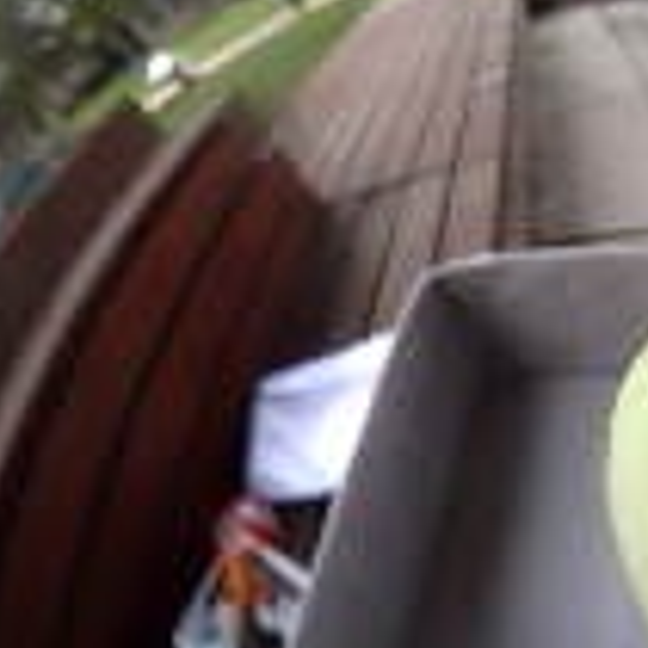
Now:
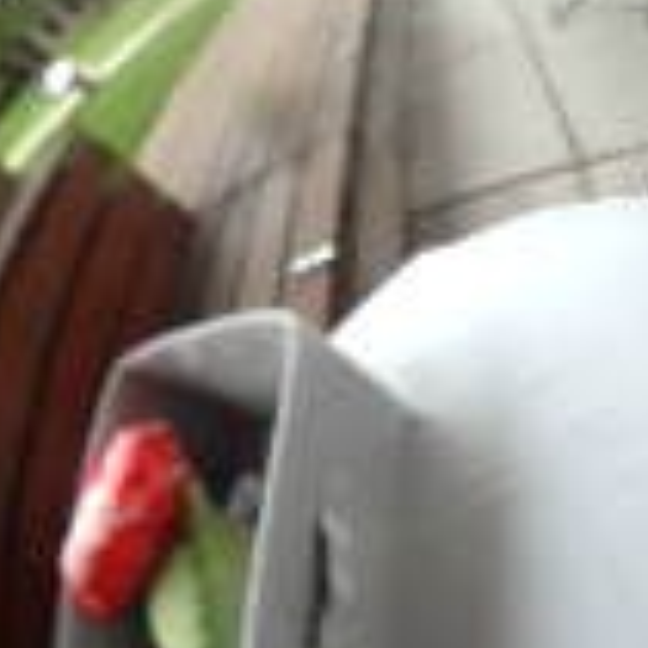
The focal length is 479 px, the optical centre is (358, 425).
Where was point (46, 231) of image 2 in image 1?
[197, 177]
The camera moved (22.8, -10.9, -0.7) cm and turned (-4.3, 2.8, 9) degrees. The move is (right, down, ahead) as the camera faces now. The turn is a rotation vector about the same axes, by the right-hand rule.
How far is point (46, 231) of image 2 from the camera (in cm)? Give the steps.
Match in image 1: (197, 177)
Lens distortion: too large to triangulate
Estimated depth ≈ 106.0 cm
